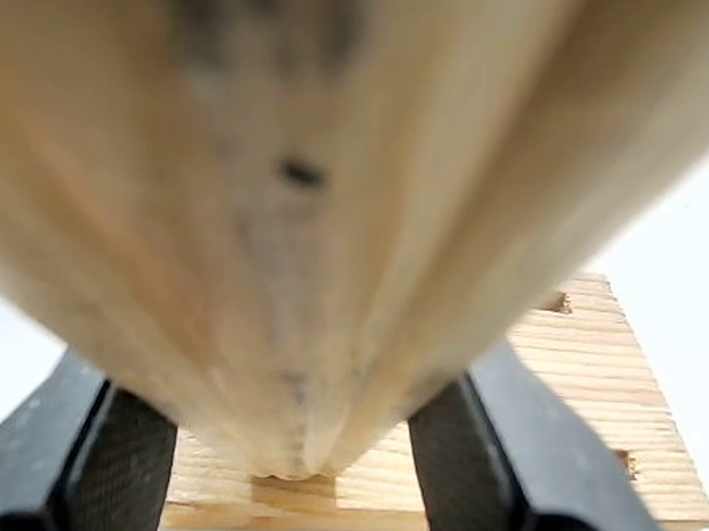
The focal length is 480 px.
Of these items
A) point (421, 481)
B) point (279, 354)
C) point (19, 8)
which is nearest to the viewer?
point (19, 8)

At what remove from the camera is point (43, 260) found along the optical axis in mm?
42

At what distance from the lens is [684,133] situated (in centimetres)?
4.1

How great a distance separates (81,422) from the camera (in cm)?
5.8

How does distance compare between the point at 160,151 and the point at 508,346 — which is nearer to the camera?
the point at 160,151

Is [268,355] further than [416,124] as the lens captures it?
Yes

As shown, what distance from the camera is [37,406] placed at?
60mm

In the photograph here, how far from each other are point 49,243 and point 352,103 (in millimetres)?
30

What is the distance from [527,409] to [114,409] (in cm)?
5.5

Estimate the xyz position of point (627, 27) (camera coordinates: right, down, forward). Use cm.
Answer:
(1.8, -1.6, 3.4)

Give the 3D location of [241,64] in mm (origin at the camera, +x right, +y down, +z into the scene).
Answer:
(-7, -13, 31)

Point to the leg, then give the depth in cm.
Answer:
(287, 99), 3.3 cm

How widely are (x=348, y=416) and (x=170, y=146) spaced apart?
5.2 centimetres

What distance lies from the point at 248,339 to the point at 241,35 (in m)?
0.033

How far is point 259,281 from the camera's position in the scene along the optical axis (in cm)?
4.6

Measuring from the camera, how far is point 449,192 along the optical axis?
0.136 feet

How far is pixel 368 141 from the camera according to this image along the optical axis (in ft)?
0.118

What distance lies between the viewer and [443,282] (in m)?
0.050
